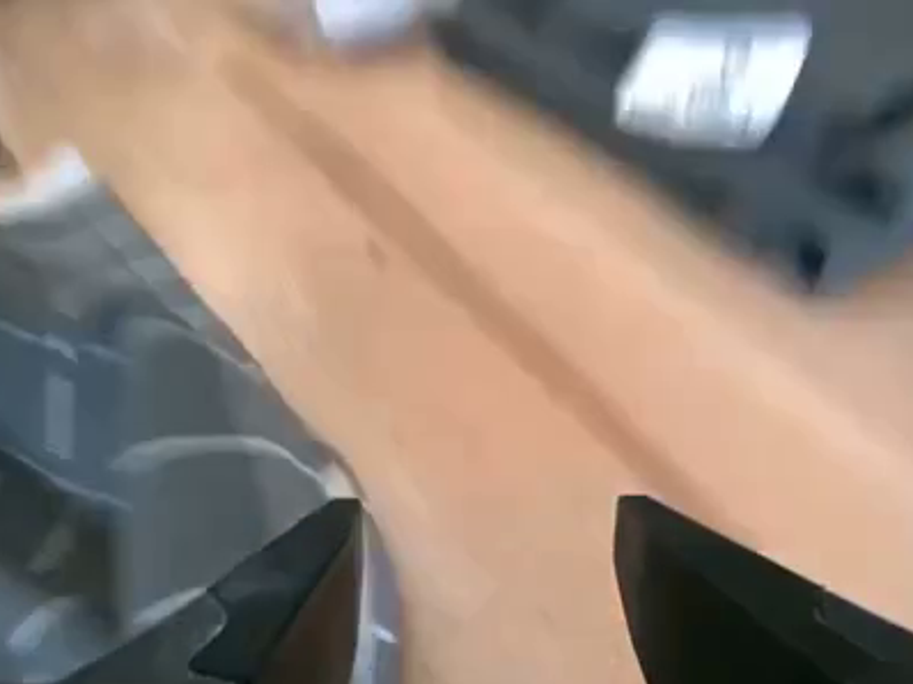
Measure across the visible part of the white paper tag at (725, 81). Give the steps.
True size ~ 5.5 cm
Edges: (620, 81), (794, 81)
Size in pixels = 794 - 620 = 174 px
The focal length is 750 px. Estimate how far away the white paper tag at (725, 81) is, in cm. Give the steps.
Depth = focal length * true size / size in pixels = 750 * 5.5 / 174 = 23.7 cm
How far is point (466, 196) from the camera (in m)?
0.260
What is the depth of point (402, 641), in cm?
16.7
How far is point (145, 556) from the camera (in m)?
0.180
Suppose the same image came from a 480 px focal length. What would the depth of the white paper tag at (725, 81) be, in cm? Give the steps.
Depth = focal length * true size / size in pixels = 480 * 5.5 / 174 = 15.2 cm
